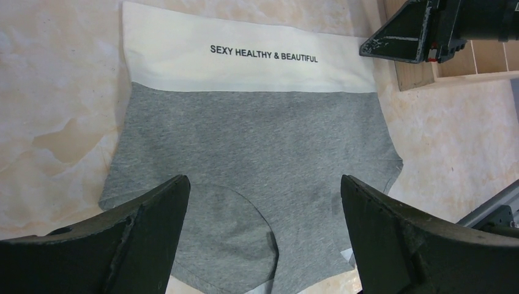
From the tips of the fingers, how far is it to the grey cloth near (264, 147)? Report lengths in millimetres. Digits only.
124
